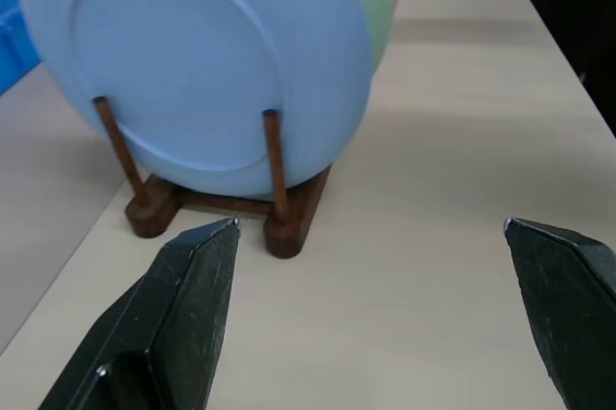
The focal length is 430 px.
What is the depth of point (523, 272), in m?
0.094
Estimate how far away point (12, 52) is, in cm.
43.0
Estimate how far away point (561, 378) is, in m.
0.078
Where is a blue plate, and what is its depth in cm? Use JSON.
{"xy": [197, 39], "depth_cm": 19.9}
